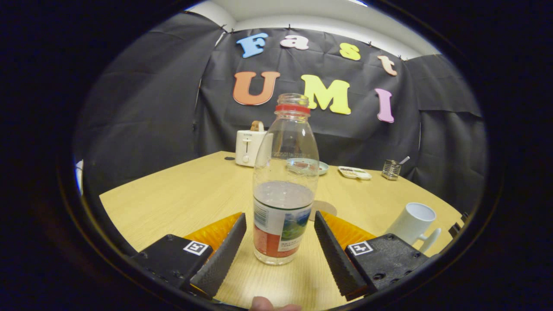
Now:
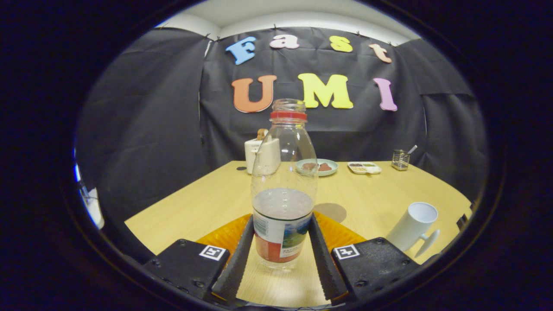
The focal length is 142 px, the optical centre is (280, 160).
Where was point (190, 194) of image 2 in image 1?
[171, 176]
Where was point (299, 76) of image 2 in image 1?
[302, 76]
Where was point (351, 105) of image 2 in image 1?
[348, 111]
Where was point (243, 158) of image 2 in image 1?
[232, 148]
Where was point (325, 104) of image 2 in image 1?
[323, 107]
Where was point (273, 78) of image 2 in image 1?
[276, 75]
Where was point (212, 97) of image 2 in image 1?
[213, 85]
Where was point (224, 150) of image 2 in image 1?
[214, 138]
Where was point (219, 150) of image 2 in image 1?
[209, 138]
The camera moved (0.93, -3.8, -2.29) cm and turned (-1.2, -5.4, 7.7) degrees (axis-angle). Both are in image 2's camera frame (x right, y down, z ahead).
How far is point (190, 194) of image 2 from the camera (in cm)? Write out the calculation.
In image 1: (171, 176)
Lens distortion: too large to triangulate
Depth by eye ~ 41.0 cm
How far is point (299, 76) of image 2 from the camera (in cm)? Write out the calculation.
In image 1: (302, 76)
Lens distortion: too large to triangulate
Depth by eye ~ 79.7 cm
